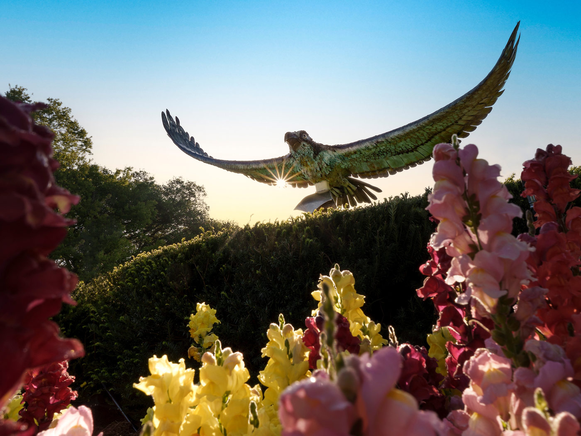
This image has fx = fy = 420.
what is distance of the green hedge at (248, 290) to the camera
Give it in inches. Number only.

148.7

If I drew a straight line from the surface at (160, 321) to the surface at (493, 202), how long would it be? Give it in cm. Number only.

330.8

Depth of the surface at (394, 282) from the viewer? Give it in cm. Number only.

366.4

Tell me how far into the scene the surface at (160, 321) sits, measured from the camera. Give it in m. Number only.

3.955

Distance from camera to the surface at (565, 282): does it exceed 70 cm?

yes

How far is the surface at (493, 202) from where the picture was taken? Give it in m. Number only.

1.498

